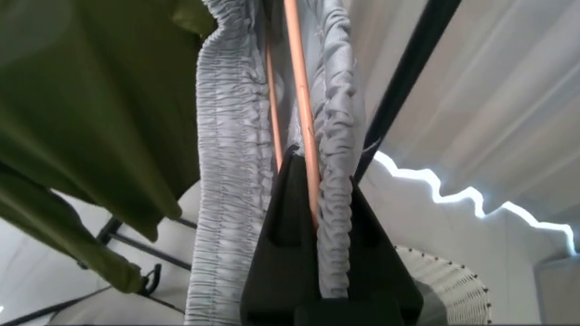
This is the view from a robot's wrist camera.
<question>Can you tell how far point (142, 98) is from the camera? (in mm) Answer in a sentence.</question>
<answer>The camera depth at point (142, 98) is 493 mm.</answer>
<question>Tell me which of point (452, 34) and point (169, 140) sits nearer to the lens. Answer in a sentence.</question>
<answer>Between point (452, 34) and point (169, 140), the one that comes first in depth is point (169, 140).</answer>
<question>I'd like the distance from the camera to point (396, 184). (in mm) Answer in a sentence.</question>
<answer>Relative to the camera, point (396, 184) sits at a depth of 1335 mm.</answer>
<question>Which is closer: point (177, 308), point (190, 55)? Answer in a sentence.</question>
<answer>Of point (177, 308) and point (190, 55), the camera is closer to point (190, 55).</answer>
